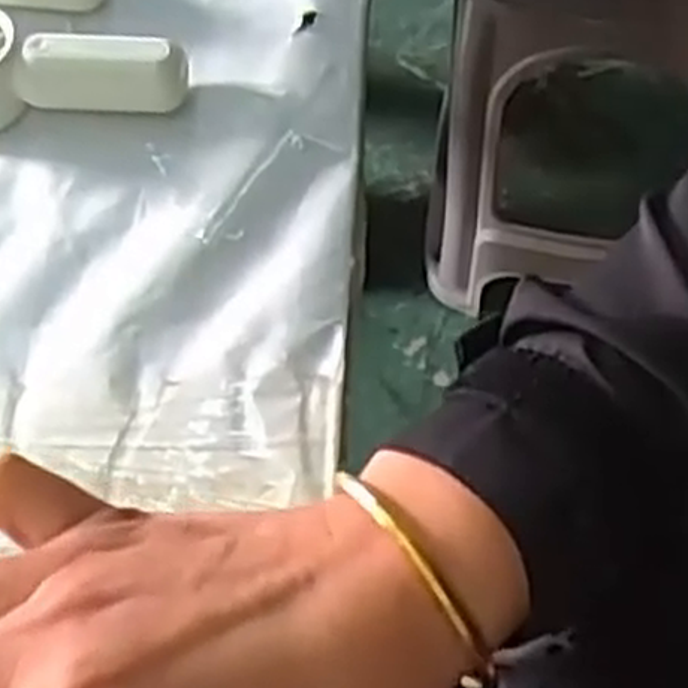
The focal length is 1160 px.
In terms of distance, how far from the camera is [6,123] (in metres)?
0.468

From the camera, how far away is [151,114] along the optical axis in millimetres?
467

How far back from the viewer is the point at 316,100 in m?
0.467

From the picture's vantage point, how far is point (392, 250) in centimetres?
132.1

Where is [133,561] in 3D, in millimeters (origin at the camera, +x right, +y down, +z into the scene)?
(-51, 52, 295)

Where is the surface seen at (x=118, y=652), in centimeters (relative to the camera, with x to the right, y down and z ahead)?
(-4.9, 6.6, 26.7)

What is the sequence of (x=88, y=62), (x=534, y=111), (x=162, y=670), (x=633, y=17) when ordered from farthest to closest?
(x=534, y=111) > (x=633, y=17) > (x=88, y=62) > (x=162, y=670)

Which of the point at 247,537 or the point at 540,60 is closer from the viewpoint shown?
the point at 247,537

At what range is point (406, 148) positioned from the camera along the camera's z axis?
54.33 inches

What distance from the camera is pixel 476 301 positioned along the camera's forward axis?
4.043ft

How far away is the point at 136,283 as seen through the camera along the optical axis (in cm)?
43.0

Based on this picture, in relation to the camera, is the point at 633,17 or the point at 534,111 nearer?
the point at 633,17

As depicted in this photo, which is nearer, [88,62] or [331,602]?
[331,602]

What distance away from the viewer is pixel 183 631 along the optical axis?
0.274 m

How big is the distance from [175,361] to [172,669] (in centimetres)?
16.1

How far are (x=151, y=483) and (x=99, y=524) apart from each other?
0.084 meters

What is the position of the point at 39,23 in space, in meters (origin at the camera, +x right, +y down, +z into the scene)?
(-0.134, -0.140, 0.502)

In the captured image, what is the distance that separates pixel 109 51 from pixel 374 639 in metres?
0.272

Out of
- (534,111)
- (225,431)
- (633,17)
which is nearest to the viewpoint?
(225,431)

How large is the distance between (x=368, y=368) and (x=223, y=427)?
0.844 m

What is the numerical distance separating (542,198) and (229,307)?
3.163ft

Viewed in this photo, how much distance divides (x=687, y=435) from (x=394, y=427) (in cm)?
89.6

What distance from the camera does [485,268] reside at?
1182 mm
